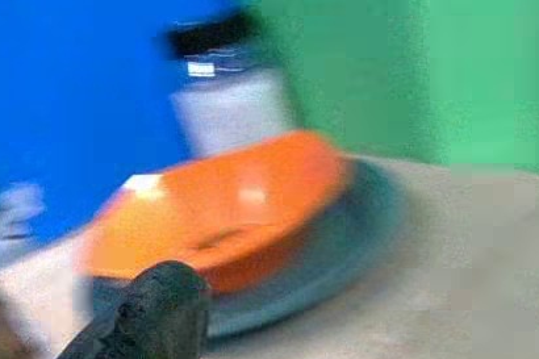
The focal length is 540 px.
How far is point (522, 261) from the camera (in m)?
0.31
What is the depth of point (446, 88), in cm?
41.1
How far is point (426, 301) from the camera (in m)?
0.30
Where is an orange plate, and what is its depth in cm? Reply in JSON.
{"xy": [228, 215], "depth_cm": 40.7}
